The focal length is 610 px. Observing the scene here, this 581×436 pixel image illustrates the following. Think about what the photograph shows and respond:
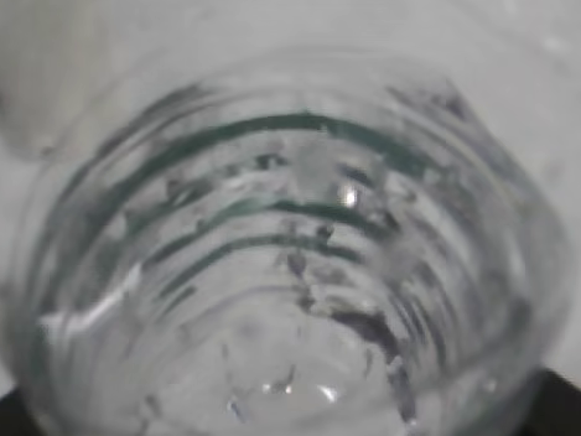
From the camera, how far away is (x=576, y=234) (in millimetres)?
309

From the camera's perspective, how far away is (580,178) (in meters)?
0.329

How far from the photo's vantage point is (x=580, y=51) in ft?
1.267

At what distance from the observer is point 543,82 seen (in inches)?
14.47

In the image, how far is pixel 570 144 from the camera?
1.123 ft

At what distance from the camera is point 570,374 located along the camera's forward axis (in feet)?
0.891

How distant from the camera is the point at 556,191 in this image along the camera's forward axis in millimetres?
320
